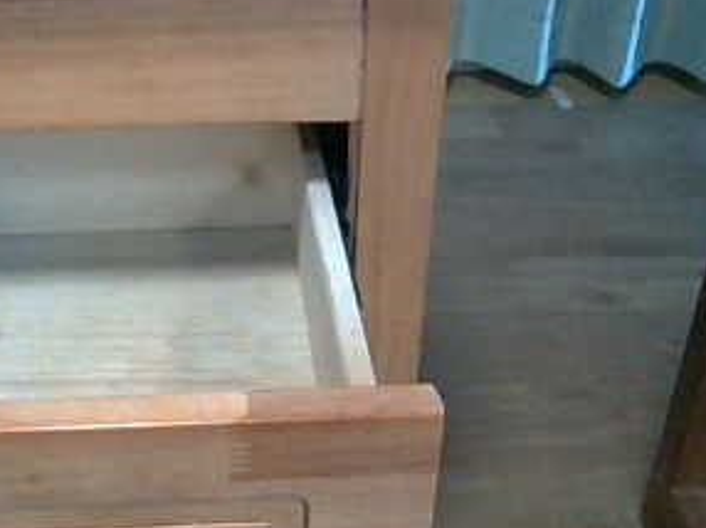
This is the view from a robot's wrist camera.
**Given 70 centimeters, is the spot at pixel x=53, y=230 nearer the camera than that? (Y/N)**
Y.

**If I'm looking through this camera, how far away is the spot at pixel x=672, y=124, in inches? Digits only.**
56.4

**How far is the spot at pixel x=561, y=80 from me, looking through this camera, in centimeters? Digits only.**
156.5

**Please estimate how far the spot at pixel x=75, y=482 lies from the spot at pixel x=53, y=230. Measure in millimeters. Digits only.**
290

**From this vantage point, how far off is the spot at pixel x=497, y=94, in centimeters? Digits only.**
151.0

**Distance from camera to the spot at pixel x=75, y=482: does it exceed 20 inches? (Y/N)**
N.

